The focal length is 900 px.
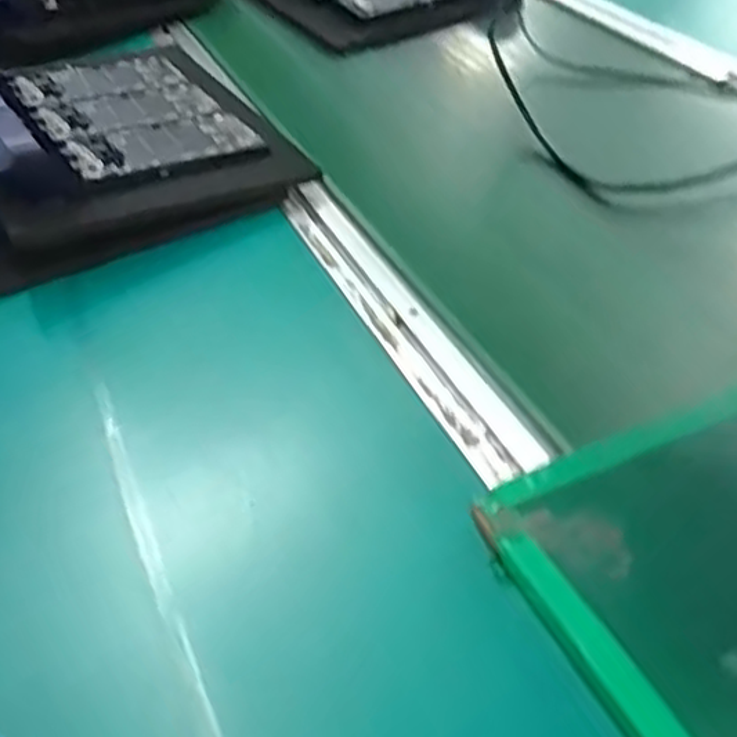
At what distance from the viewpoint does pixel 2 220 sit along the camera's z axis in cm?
62.6

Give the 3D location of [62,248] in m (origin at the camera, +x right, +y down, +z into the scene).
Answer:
(-0.223, -0.088, 0.640)

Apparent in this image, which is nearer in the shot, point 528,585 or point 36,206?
point 528,585

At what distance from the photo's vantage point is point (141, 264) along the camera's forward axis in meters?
0.698

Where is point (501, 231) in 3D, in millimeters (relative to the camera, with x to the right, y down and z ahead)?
(111, -115, 746)

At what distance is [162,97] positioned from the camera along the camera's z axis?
799 millimetres

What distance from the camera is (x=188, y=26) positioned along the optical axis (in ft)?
3.573

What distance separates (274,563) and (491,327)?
1.080 feet

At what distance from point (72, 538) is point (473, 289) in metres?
0.448

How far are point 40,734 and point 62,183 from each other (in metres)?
0.560

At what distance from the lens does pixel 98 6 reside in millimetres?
993

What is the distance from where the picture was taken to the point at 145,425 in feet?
2.730

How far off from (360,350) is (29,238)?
0.323 m

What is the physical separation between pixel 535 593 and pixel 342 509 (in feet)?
1.576

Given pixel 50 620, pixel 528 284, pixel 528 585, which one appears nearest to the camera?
pixel 528 585

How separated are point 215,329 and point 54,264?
169 mm

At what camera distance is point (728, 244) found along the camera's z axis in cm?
75.9

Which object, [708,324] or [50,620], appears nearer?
[708,324]

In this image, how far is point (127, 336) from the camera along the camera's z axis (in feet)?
2.492

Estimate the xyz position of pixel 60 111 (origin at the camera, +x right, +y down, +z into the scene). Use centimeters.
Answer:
(-27.0, -22.5, 76.0)

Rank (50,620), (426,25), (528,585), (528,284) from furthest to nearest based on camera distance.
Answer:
(426,25) > (50,620) > (528,284) > (528,585)

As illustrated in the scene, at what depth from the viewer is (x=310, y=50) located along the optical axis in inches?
46.89

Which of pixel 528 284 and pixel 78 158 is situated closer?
pixel 78 158
